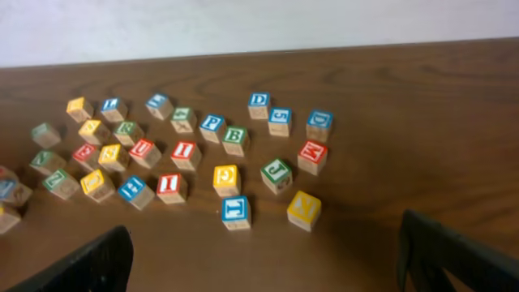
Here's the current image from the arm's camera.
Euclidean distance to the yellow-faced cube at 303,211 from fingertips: 21.6cm
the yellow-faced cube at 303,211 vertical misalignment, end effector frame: 12.2cm down
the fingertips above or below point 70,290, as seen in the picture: above
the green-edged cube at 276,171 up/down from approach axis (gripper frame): 9.9cm down
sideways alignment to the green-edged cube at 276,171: 2.4cm right
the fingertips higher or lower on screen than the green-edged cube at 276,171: lower
